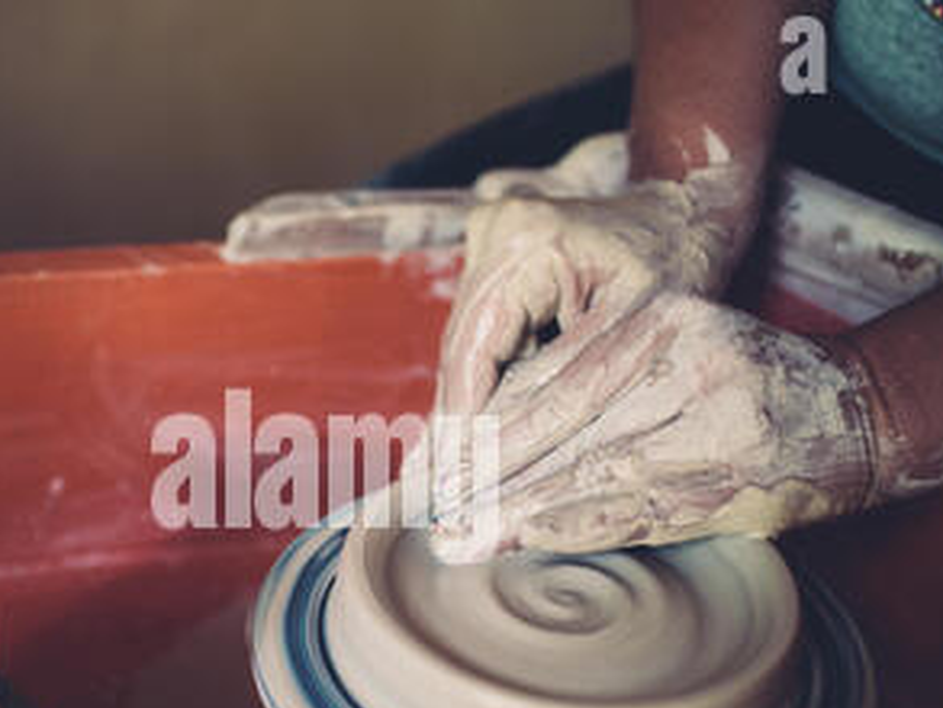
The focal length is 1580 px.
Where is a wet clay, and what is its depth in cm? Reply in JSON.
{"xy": [571, 658], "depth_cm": 64.3}
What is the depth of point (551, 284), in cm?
75.3
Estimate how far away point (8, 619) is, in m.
0.877
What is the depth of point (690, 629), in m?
0.659
